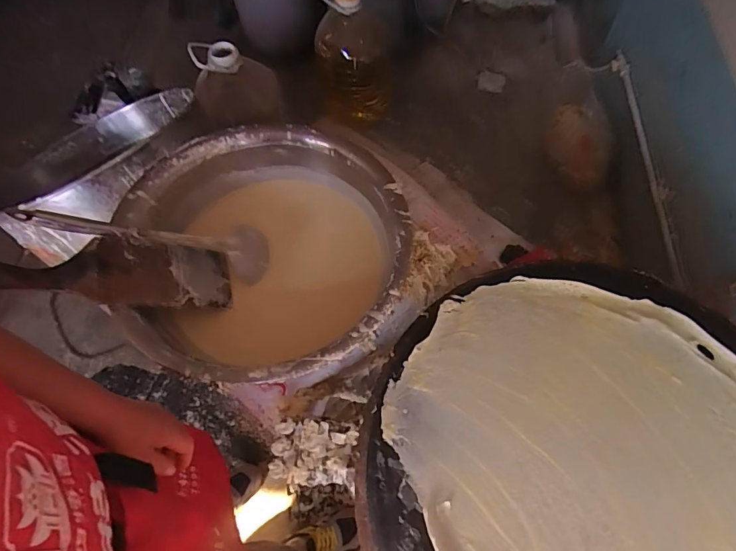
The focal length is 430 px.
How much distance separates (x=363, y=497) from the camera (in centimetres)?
54.9

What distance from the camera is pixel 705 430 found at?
537 millimetres

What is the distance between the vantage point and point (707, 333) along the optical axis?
60.9 centimetres

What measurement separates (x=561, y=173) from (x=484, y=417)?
142.9 cm

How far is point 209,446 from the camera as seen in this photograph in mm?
762

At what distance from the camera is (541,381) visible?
58.1 centimetres

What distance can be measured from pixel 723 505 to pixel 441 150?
1.616 meters

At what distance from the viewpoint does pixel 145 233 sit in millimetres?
716

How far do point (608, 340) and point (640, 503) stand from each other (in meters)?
0.214

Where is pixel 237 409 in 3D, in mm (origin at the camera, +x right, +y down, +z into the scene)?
(-395, 411, 1345)

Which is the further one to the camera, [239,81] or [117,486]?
[239,81]

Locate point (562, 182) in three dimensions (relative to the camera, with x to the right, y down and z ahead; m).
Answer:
(0.779, -0.369, 1.698)

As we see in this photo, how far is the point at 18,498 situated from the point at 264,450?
43.67 inches

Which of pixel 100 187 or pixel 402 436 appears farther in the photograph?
pixel 100 187

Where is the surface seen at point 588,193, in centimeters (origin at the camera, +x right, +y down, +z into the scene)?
(85.8, -31.7, 163.8)

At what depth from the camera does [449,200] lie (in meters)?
1.728

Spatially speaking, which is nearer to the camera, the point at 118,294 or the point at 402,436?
the point at 402,436

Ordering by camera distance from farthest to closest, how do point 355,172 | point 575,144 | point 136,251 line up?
point 575,144 > point 355,172 > point 136,251

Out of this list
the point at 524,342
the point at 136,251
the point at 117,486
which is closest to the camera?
the point at 117,486

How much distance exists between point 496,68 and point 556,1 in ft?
1.848

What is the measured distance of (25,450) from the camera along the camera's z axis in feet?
0.835

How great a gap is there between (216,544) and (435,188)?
1.479m

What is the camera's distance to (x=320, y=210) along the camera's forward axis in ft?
2.867
